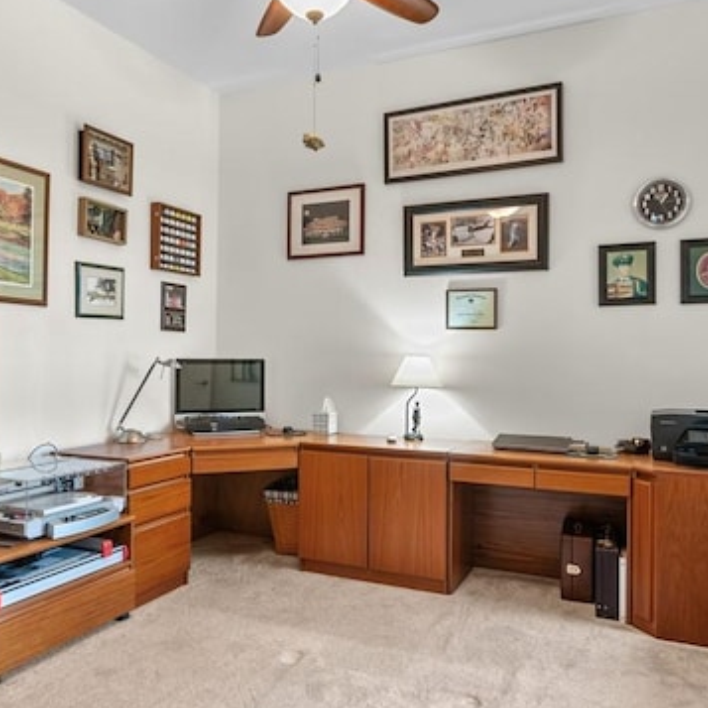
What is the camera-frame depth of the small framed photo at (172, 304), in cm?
409.0
